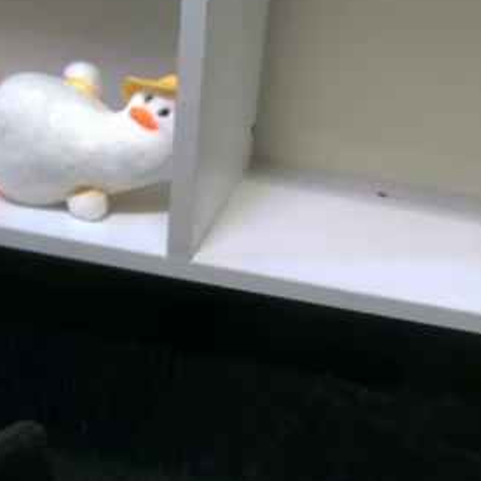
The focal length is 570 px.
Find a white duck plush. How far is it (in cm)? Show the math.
Position in the image: (68, 152)
Edges: (21, 202), (41, 73)
Apparent size = sqrt((41 - 21)^2 + (202 - 73)^2) = 131 px
Real size: about 7.5 cm
Distance from the camera = focal length * real size / apparent size = 570 * 7.5 / 131 = 32.6 cm
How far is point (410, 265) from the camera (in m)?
0.35
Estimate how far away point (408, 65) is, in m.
0.45
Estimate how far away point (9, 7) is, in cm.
41.7
